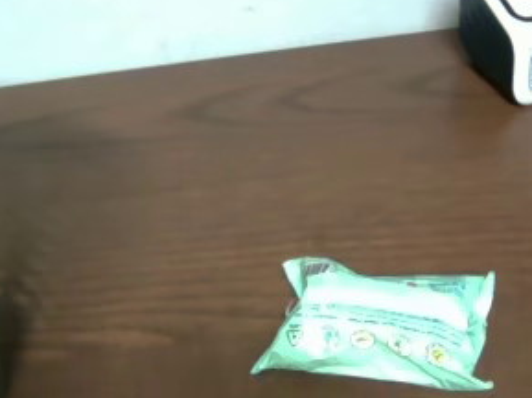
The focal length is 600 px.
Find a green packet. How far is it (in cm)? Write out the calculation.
Location: (380, 323)
Edge pixels: (285, 315), (487, 332)
Size in the image = √((487 − 285)² + (332 − 315)²) = 203 px
Actual size ≈ 11.1 cm
Depth = focal length × actual size ÷ size in the image = 600 × 11.1 ÷ 203 = 32.8 cm
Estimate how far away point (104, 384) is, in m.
0.332
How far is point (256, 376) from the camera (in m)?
0.327
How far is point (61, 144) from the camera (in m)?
0.509
